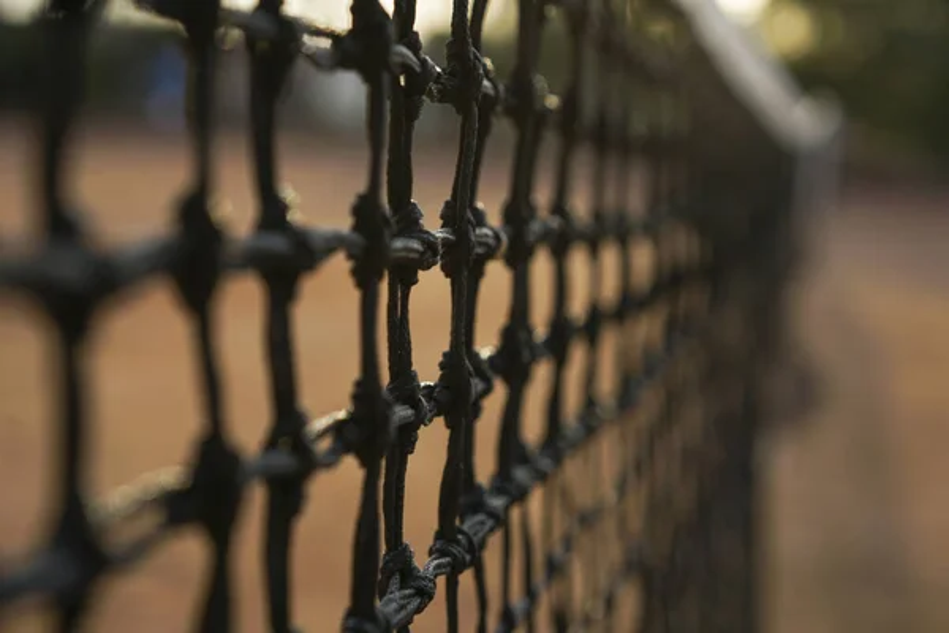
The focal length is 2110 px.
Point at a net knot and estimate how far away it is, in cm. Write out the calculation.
Position in the image: (418, 78)
Opposite edges: (413, 122), (418, 34)
Size in the image = √((418 − 413)² + (122 − 34)²) = 88 px
Physical size ≈ 2.0 cm
Depth = focal length × physical size / size in the image = 2110 × 2.0 / 88 = 48.0 cm
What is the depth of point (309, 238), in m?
0.412
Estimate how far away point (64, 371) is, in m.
0.334
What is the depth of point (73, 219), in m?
0.330
